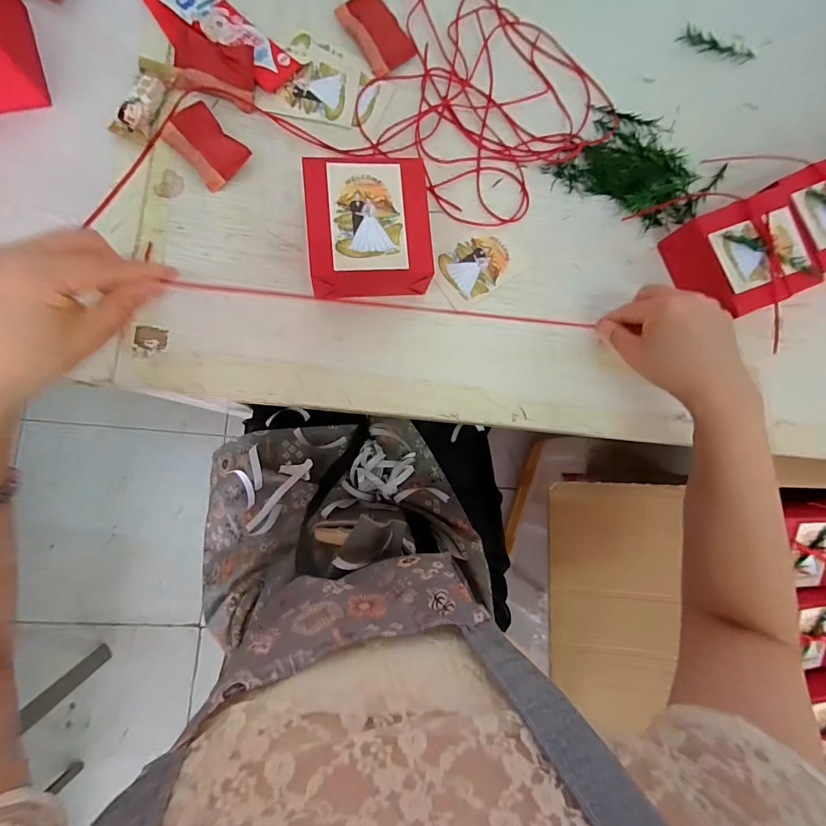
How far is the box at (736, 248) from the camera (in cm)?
40.3
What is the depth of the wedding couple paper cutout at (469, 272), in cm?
39.6
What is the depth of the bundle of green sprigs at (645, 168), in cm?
42.0
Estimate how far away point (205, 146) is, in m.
0.36
